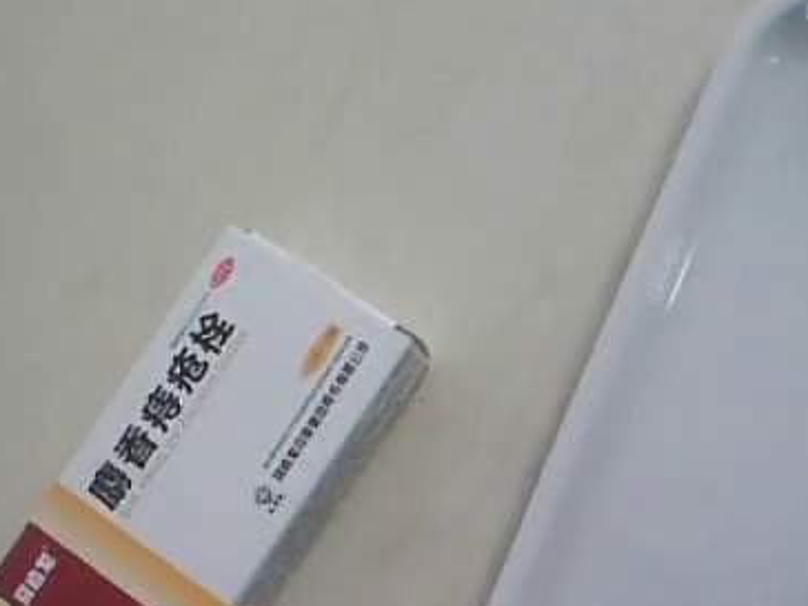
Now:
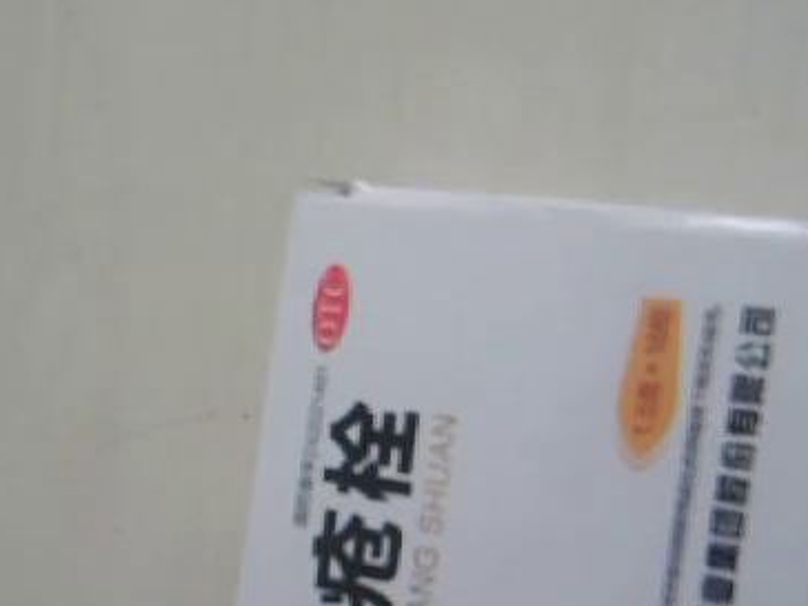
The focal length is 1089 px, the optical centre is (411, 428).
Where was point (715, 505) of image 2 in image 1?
[319, 403]
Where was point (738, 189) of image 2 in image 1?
[410, 302]
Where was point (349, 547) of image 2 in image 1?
[186, 364]
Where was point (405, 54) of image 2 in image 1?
[310, 179]
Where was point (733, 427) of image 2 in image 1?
[338, 379]
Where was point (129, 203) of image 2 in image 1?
[161, 181]
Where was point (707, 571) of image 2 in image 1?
[306, 425]
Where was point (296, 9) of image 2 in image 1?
[274, 135]
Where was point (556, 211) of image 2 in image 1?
[317, 277]
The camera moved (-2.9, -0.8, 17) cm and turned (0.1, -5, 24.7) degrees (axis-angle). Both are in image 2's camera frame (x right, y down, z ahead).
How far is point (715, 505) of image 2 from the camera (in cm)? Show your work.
Match in image 1: (319, 403)
Lens distortion: small
With the camera's turn undone = (319, 403) rotated by (-0.1, 5, -24.7) degrees = (410, 425)
Parallax in x = 410 - 715 = -305 px
Pixels from centre = 410 - 411 = -1 px
Depth = (focal length * move right - pixels from centre * move ahead) / parallax = (1089 * (-2.9) - (-1) * 17) / (-305) = (-3158.1 - (-17)) / (-305) = -3141.1 / (-305) = 10.3 cm
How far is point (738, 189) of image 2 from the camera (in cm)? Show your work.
Match in image 1: (410, 302)
Lens distortion: small
With the camera's turn undone = (410, 302) rotated by (-0.1, 5, -24.7) degrees = (450, 295)
Parallax in x = 450 - 738 = -288 px
Pixels from centre = 450 - 411 = 39 px
Depth = (focal length * move right - pixels from centre * move ahead) / parallax = (1089 * (-2.9) - 39 * 17) / (-288) = (-3158.1 - 663) / (-288) = -3821.1 / (-288) = 13.3 cm
